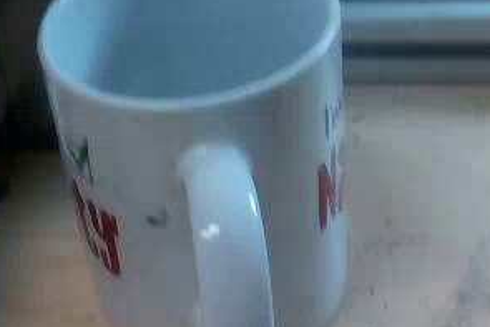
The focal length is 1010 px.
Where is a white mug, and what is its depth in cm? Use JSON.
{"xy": [190, 60], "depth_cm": 31.8}
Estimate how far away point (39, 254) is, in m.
0.34
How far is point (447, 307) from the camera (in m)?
0.31
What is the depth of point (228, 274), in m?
0.22
